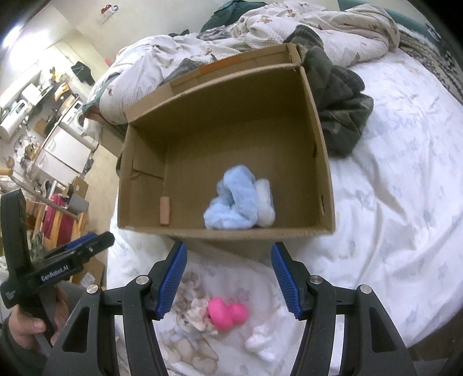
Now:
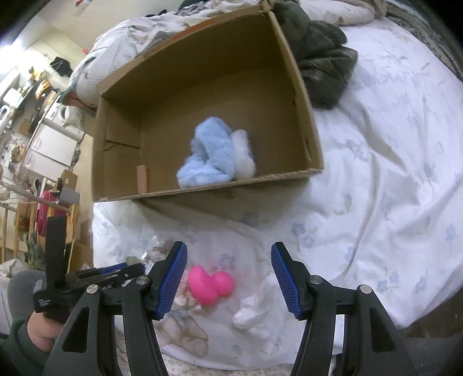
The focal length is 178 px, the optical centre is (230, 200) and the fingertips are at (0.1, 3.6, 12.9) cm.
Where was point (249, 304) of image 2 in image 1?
[260, 331]
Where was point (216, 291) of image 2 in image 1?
[232, 319]
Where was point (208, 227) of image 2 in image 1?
[227, 263]
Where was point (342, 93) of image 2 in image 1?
[356, 143]
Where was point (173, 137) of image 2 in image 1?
[198, 175]
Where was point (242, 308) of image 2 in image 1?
[254, 334]
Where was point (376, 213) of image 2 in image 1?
[375, 258]
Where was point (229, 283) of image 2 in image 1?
[244, 313]
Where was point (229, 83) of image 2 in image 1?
[255, 128]
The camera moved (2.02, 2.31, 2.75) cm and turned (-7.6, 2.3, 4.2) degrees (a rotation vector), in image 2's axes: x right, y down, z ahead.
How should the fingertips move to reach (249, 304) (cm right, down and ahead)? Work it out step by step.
Same point in image 1: (260, 331)
Lens distortion: too large to triangulate
Depth by eye ≈ 15.8 cm
Right of the camera ≈ 1.9 cm
Down from the camera ≈ 10.6 cm
From the fingertips = (right, down, depth) − fingertips = (1.9, 10.6, 15.8) − (0.1, 3.6, 12.9) = (1.8, 7.0, 2.9) cm
Would closing now pinch that exact spot? no
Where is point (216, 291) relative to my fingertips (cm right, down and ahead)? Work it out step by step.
Same point in image 1: (232, 319)
Lens distortion: too large to triangulate
Depth by eye ≈ 17.4 cm
Right of the camera ≈ -1.4 cm
Down from the camera ≈ 9.8 cm
From the fingertips = (right, down, depth) − fingertips = (-1.4, 9.8, 17.4) − (0.1, 3.6, 12.9) = (-1.5, 6.2, 4.5) cm
Would closing now pinch that exact spot? no
